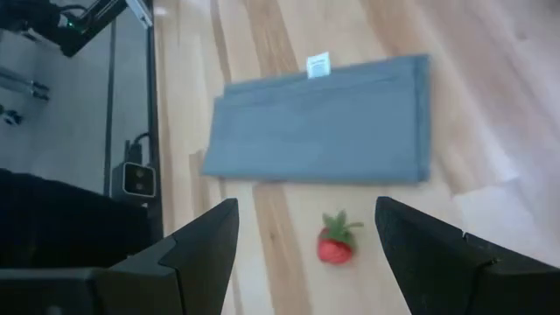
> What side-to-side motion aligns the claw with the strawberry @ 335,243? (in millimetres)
Should be 31 mm to the right.
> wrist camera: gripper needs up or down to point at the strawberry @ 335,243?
Down.
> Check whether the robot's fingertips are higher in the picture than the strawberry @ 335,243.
Yes.
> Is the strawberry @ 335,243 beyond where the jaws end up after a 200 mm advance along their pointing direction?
No
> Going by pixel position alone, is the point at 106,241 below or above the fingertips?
In the image, the point at 106,241 is below the fingertips.
